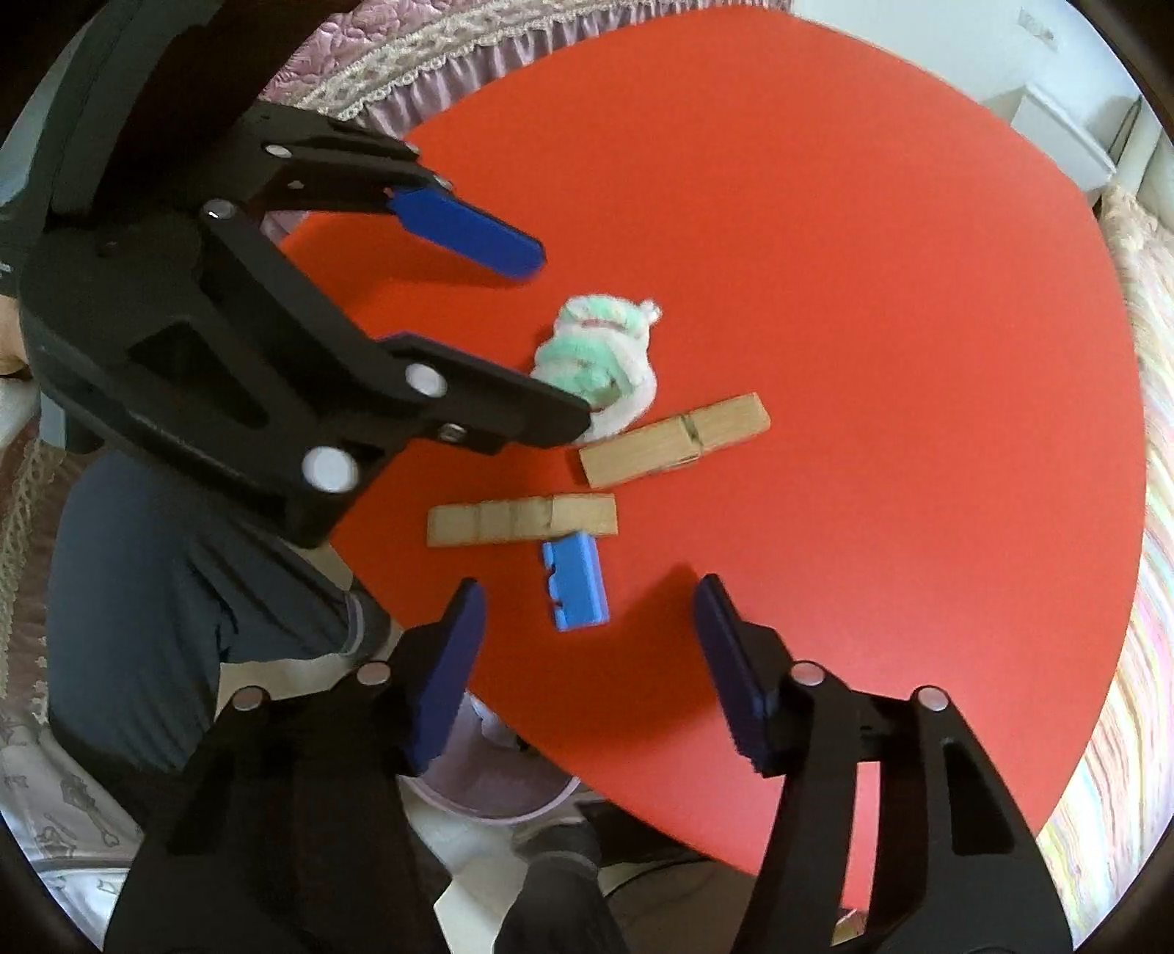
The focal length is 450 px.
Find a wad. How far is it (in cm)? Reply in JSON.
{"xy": [602, 359], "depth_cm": 11.6}
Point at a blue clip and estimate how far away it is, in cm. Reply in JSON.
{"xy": [576, 579], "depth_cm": 12.3}
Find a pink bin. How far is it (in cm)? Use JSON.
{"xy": [498, 792], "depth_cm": 38.7}
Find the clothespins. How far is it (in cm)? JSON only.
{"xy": [521, 519], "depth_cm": 13.2}
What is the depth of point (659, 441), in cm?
13.2
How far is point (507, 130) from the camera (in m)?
0.21
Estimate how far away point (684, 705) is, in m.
0.12
